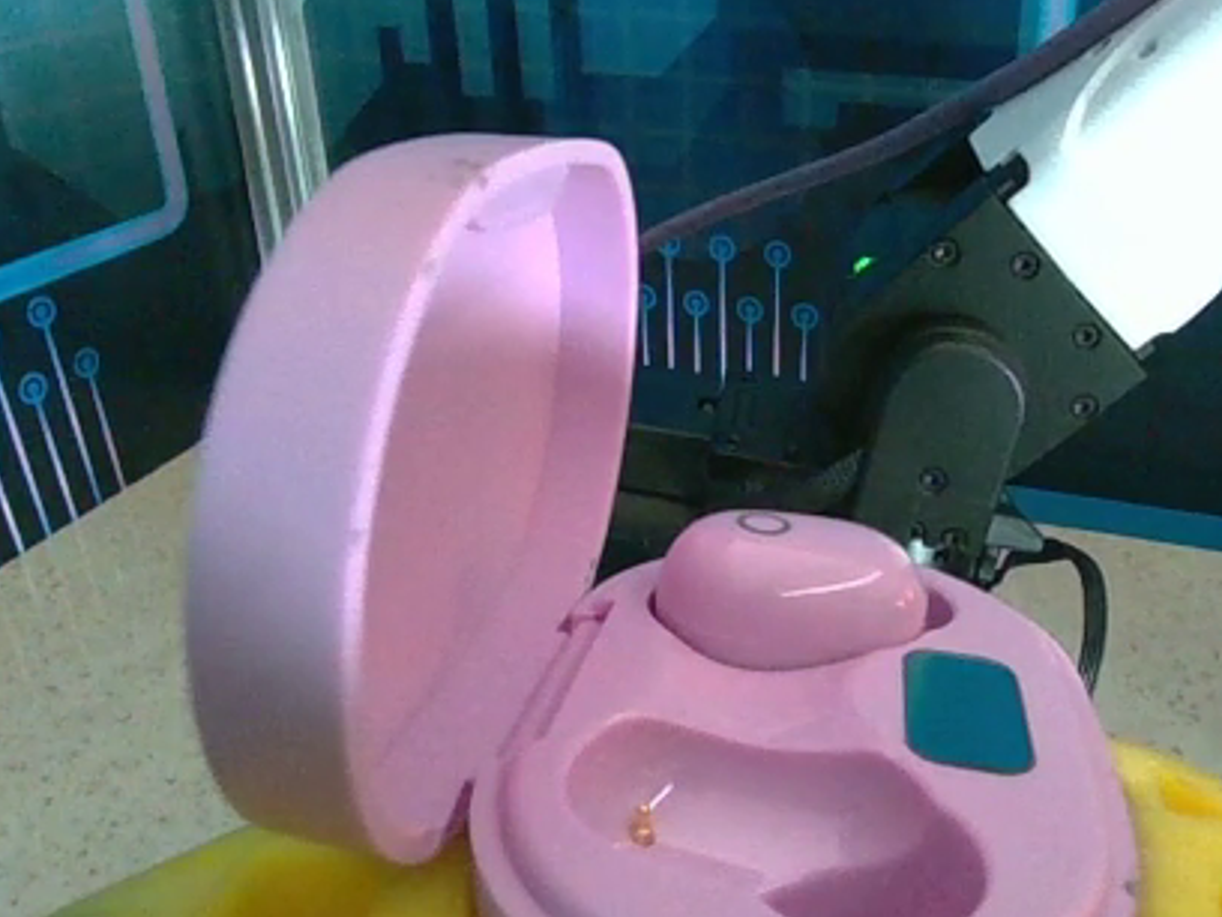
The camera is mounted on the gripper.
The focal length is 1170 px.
The overall length of the pink earbud @ 771,591 works out to twenty-two millimetres.
The camera sees the pink earbud @ 771,591 at a depth of ninety millimetres.
Seen from the camera, the pink charging case @ 783,795 lies at a depth of seventy-seven millimetres.
